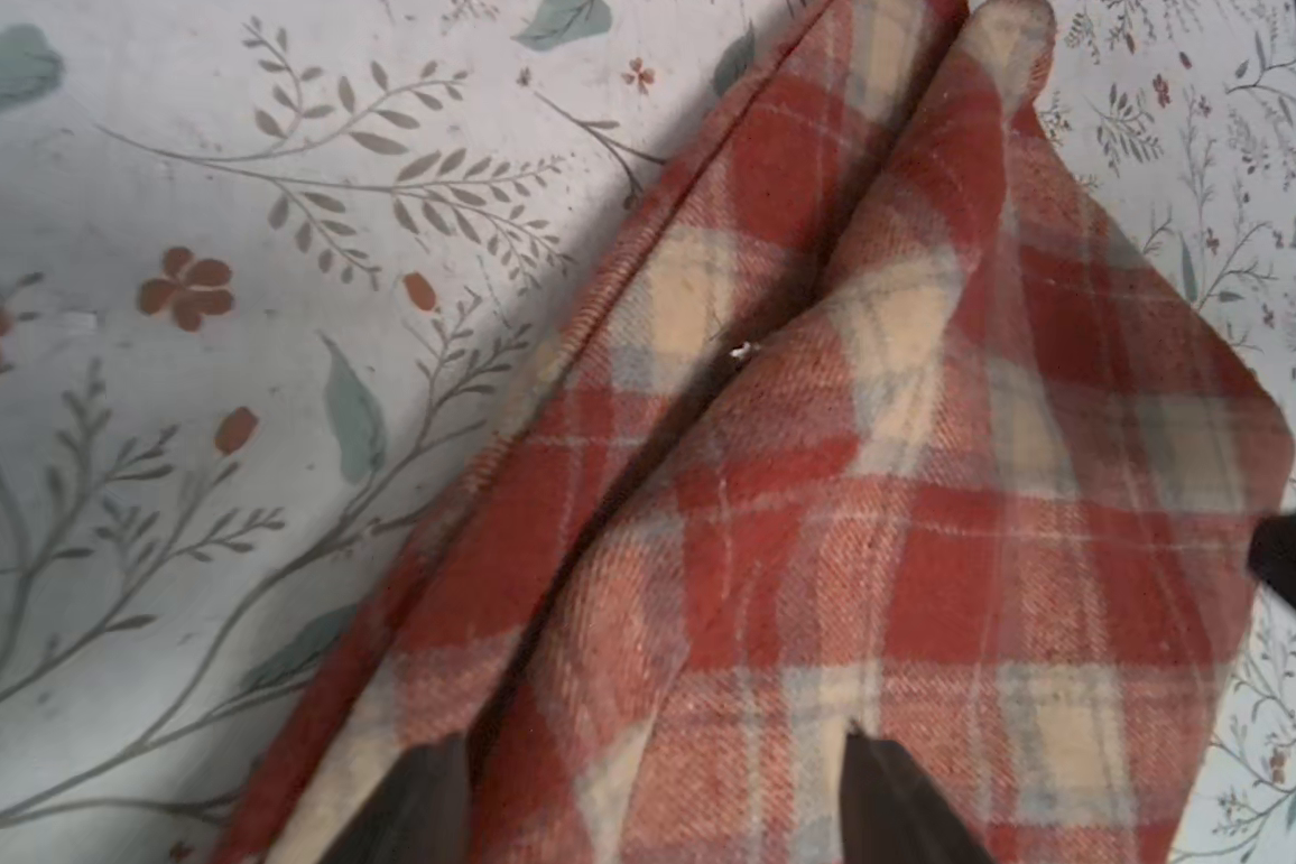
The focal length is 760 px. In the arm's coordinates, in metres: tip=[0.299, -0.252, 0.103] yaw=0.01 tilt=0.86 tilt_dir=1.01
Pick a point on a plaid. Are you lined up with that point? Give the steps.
Plaid: at (908, 529)
Going straight down, the gripper lands at: (469, 692)
Error right in the image: about 0.125 m
Error up in the image: about 0.029 m
Image right, in the arm's axes = (cos(yaw), sin(yaw)) = (cos(0.01), sin(0.01)) = (1.000, 0.010)
Image up, in the arm's axes = (-sin(yaw), cos(yaw)) = (-0.010, 1.000)
Move = error right * image right + error up * image up = 0.125 * (1.000, 0.010) + 0.029 * (-0.010, 1.000) = (0.125, 0.030) m
New position = tip + move = (0.299, -0.252) + (0.125, 0.030) = (0.424, -0.222) m
Distance to move = sqrt(0.125^2 + 0.030^2) = 0.129 m
Lined up (within 0.02 m)? 0.129 >= 0.02, so no
